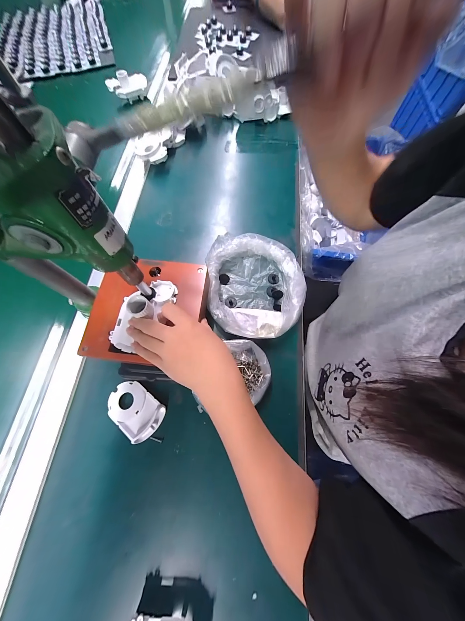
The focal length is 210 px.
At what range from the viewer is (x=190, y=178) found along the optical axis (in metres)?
0.462

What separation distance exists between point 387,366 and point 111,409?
0.356 meters

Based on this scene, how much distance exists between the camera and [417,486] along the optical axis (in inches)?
5.94

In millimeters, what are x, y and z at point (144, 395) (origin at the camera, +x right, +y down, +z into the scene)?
(-130, 126, 310)

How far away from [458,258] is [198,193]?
43.6 centimetres

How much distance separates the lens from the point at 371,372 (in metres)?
0.217

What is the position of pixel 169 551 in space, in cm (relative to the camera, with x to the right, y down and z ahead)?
(-7.8, 30.0, 26.1)

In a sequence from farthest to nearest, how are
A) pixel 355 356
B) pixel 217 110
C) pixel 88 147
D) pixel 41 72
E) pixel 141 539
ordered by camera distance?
pixel 41 72
pixel 217 110
pixel 141 539
pixel 355 356
pixel 88 147

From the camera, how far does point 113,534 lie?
26.1cm

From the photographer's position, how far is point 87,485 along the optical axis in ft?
0.932

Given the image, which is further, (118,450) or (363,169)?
(118,450)

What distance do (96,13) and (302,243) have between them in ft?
3.492

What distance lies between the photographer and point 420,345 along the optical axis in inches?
7.30

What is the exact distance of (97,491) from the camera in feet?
0.919

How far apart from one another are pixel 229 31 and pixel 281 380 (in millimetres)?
1052

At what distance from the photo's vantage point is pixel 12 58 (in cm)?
60.9

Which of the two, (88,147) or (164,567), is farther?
(164,567)

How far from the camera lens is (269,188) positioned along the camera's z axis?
0.474m

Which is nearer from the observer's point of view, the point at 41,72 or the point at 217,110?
the point at 217,110

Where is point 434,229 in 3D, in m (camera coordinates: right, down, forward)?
(0.195, -0.078, 0.203)

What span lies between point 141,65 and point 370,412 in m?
1.630

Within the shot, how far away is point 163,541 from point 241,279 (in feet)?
1.250

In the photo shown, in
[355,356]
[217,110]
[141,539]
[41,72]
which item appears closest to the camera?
[355,356]
